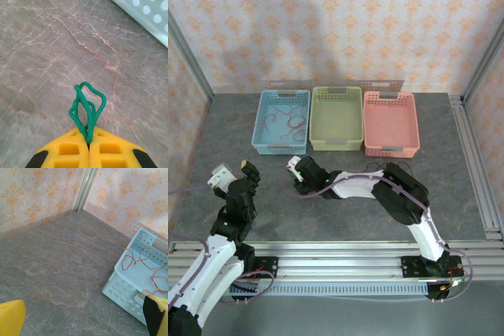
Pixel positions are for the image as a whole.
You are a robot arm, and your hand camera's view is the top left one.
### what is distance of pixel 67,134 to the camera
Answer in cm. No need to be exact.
8

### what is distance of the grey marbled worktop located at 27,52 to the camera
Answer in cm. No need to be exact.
15

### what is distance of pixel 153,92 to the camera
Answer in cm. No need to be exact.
13

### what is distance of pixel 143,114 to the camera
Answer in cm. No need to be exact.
12

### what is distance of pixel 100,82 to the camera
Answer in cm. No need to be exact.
13

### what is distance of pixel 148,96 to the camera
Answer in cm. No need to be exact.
13

